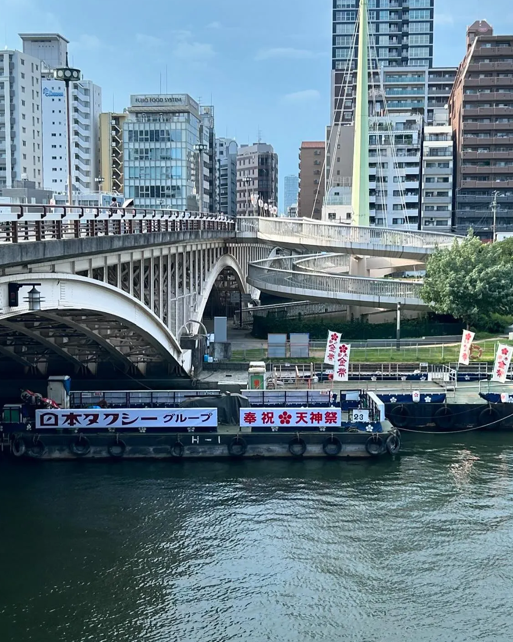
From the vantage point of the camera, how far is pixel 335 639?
1912cm

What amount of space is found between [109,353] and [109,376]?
2353 millimetres

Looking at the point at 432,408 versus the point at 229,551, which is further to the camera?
the point at 432,408

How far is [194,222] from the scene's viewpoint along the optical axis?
49873 mm

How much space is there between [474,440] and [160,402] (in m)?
15.8

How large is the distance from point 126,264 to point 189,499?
12123 millimetres

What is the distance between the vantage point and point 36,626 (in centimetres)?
1987

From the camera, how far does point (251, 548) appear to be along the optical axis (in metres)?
24.5

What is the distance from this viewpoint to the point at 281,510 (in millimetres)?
28175

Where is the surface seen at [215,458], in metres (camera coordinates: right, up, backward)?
(-1.87, -6.26, -35.08)

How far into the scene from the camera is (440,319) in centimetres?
5971

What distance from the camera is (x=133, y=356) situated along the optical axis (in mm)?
43858

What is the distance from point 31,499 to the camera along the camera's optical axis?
1166 inches

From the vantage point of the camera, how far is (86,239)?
2719cm

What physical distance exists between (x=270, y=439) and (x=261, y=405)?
3217 mm

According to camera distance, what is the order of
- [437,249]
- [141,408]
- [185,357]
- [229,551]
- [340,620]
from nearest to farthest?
1. [340,620]
2. [229,551]
3. [141,408]
4. [185,357]
5. [437,249]

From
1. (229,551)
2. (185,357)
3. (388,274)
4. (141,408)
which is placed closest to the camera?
(229,551)

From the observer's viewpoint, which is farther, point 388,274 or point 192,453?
point 388,274

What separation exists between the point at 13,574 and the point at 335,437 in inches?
638

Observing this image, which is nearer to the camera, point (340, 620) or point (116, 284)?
point (340, 620)

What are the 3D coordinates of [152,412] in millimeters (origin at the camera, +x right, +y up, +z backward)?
(-4805, -4218, -35730)

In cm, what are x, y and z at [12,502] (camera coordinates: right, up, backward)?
(-917, -681, -2926)

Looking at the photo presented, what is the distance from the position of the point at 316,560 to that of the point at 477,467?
1263cm
